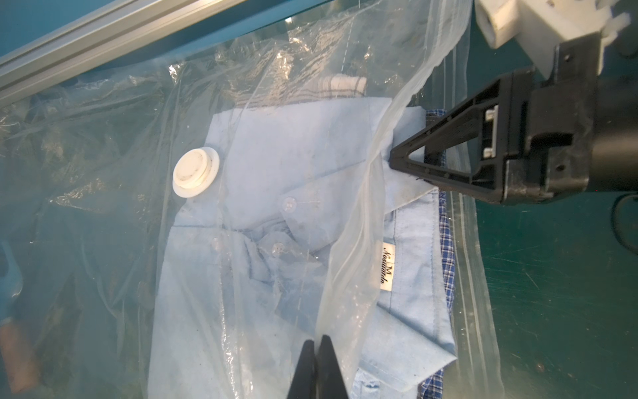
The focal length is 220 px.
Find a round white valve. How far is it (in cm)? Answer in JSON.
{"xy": [196, 171], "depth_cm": 21.2}
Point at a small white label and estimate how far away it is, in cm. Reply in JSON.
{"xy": [388, 247], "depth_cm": 16.9}
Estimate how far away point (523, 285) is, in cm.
18.9
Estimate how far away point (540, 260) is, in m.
0.190
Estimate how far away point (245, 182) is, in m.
0.207
